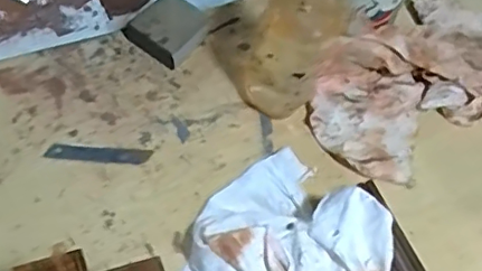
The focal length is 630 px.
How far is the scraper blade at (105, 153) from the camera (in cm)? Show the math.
Edges: (45, 151), (149, 158)
True span ≈ 9.9 cm
Apparent span = √((149 − 45)² + (158 − 151)²) = 104 px
Depth = focal length × true span ÷ apparent span = 630 × 9.9 ÷ 104 = 60.0 cm
